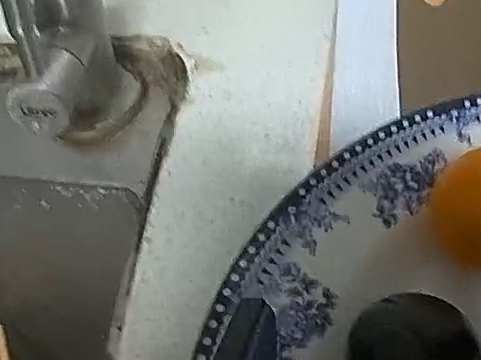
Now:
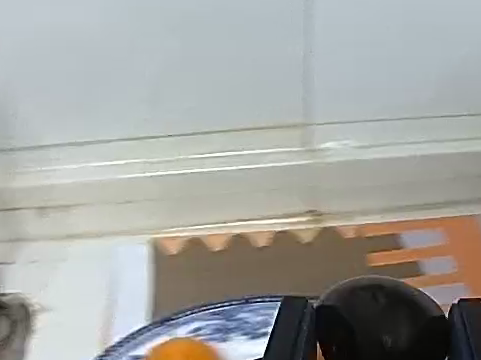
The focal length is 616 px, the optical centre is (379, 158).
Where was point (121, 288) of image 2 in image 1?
[349, 48]
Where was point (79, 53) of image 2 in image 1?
out of view
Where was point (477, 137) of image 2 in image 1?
out of view
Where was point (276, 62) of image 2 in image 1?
out of view
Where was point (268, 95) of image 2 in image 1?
out of view
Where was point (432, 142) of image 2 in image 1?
out of view
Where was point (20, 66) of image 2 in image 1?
out of view
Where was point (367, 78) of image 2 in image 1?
out of view
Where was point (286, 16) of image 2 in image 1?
out of view
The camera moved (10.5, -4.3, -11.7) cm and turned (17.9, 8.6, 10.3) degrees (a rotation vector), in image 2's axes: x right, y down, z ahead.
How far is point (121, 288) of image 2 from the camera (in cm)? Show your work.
Same point in image 1: (349, 48)
Lens distortion: too large to triangulate
Depth ≈ 33.1 cm
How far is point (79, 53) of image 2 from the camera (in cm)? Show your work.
Same point in image 1: out of view, so can't triangulate
Depth ≈ 32.9 cm
